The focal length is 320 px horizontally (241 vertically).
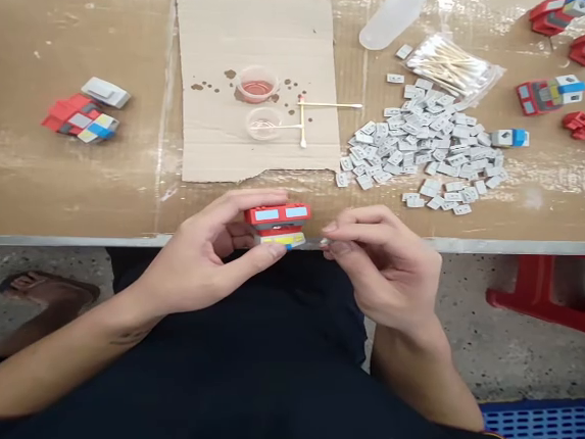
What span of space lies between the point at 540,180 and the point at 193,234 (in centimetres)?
38.7

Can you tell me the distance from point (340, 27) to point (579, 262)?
5.210 feet

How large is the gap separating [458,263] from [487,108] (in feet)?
3.426

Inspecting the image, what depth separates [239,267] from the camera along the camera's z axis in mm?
225

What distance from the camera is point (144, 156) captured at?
29.0cm

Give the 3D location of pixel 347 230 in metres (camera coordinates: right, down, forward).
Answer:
(0.035, 0.008, 0.213)

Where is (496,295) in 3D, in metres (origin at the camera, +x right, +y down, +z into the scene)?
(0.714, 0.342, 1.265)

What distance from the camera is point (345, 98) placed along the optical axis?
31.4 centimetres

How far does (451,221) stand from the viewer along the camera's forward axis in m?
0.364

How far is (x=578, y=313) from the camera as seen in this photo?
117.0 cm

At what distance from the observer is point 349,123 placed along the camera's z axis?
31.7 cm

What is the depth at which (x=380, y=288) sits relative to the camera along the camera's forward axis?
231 millimetres

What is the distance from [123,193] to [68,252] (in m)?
0.901

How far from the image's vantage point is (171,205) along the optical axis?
303 mm

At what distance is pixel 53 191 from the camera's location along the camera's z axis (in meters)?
0.281

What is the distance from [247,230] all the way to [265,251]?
45 millimetres

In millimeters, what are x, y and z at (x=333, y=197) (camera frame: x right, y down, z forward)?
(40, -31, 330)

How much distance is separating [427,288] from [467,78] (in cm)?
28.4
